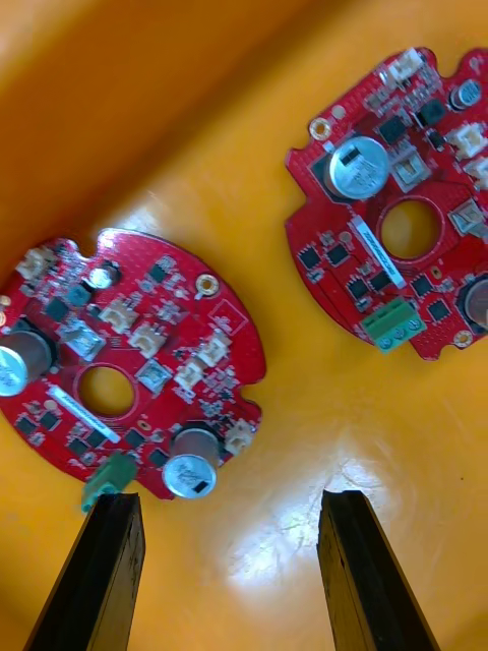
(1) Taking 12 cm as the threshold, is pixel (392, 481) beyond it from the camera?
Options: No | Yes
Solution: Yes
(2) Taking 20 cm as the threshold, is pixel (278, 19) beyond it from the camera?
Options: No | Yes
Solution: No
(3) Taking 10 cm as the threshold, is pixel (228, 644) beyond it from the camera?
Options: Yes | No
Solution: Yes
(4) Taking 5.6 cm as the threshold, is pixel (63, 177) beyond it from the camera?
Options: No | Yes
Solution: Yes
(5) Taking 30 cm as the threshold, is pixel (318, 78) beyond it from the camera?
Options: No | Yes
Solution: No
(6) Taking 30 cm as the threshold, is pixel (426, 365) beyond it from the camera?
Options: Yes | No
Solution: No
